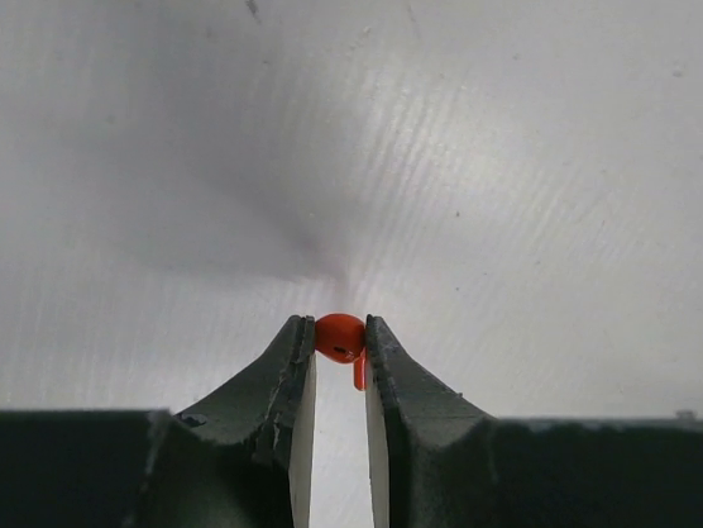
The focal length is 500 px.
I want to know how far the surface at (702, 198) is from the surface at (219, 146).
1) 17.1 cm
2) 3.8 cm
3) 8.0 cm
1
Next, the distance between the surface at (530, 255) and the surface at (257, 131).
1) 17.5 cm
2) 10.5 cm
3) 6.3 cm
2
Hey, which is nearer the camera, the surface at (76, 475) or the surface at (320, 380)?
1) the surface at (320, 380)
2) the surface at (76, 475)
2
